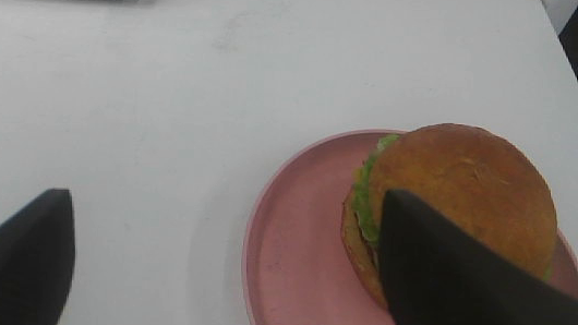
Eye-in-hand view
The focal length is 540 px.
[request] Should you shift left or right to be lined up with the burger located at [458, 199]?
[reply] right
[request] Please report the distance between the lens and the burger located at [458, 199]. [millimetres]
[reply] roughly 247 mm
